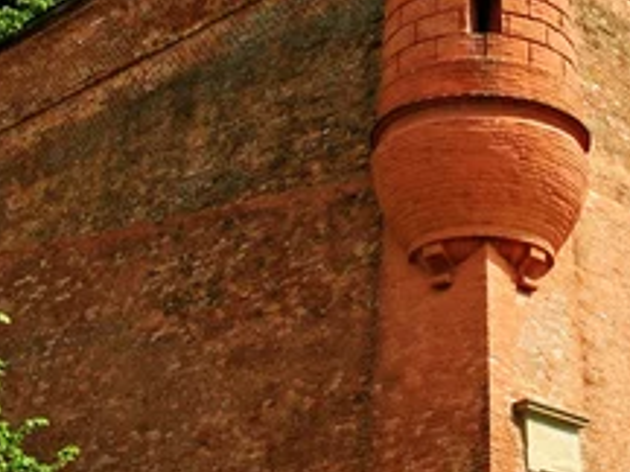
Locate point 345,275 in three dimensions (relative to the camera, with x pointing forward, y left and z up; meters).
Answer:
(14.48, -0.27, -0.34)

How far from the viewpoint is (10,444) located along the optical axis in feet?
37.8

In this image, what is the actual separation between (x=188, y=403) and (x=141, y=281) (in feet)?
5.70

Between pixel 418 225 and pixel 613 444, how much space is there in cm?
263

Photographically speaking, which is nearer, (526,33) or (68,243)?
(526,33)

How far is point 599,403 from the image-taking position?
1414cm

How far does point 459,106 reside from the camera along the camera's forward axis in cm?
1359

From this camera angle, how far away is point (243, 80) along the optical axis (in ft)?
54.4

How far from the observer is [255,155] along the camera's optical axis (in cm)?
1600

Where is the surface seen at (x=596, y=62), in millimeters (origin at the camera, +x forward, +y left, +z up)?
(15453, -2676, 1658)

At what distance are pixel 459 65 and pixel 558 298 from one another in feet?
7.14

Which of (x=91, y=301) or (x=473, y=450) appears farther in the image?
(x=91, y=301)

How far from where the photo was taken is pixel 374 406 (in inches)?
539

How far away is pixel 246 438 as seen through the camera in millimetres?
14774

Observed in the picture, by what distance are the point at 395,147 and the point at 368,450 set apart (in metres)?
2.53

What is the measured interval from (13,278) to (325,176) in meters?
5.15

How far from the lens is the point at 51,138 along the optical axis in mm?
19218

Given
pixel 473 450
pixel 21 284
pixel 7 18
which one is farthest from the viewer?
pixel 7 18

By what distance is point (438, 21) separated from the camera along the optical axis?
1395cm

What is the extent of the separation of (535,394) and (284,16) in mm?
5052

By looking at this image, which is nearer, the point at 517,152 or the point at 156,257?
the point at 517,152

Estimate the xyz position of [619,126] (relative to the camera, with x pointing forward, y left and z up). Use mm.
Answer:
(15531, -2916, 1050)

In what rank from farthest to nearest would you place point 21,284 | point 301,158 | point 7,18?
point 7,18 > point 21,284 > point 301,158
